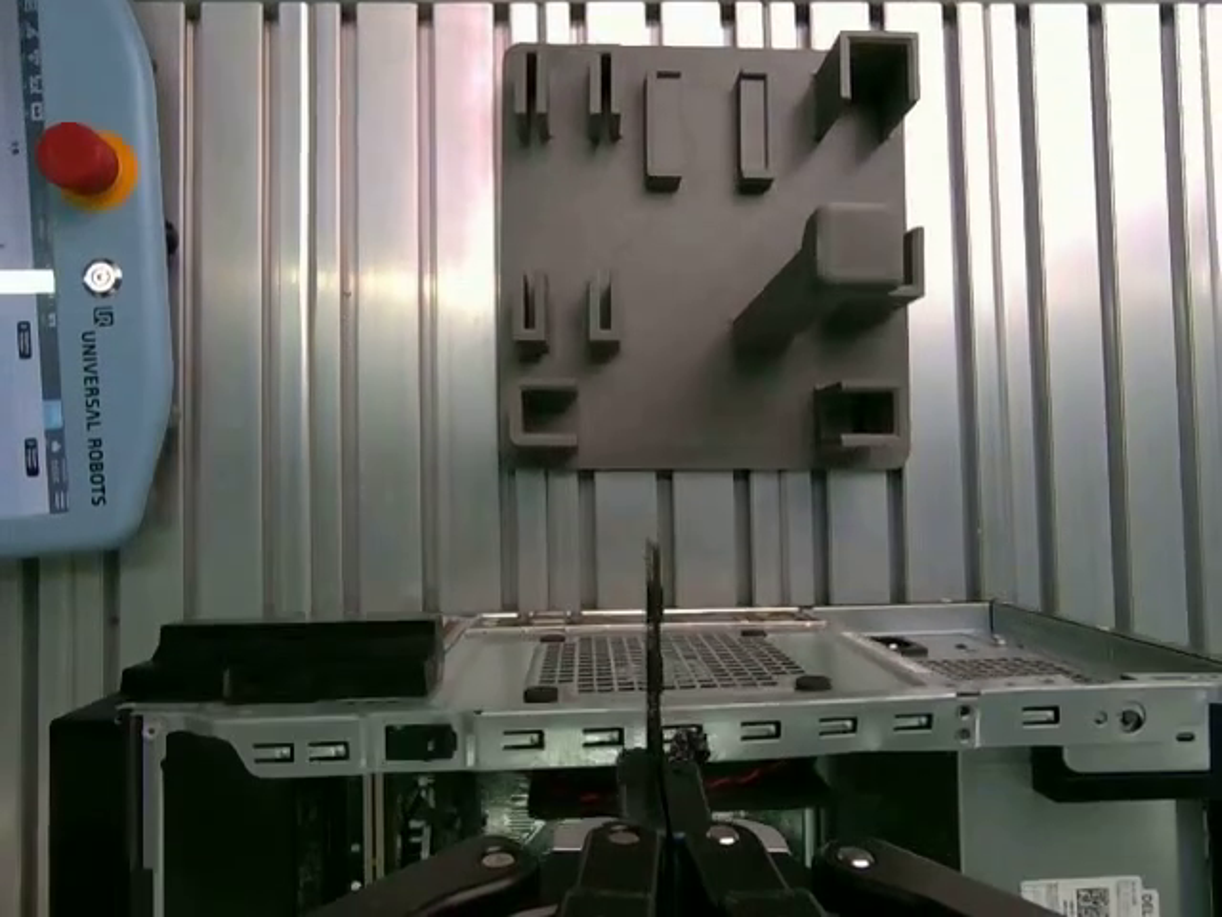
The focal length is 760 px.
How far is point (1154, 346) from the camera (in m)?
0.394
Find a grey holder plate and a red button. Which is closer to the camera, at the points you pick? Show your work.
Grey holder plate: at (711, 253), depth ~ 38.0 cm
Red button: at (79, 161), depth ~ 32.2 cm
Compare the depths: 32.2 < 38.0
Answer: red button
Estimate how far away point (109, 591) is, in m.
0.374
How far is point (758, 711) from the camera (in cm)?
21.1
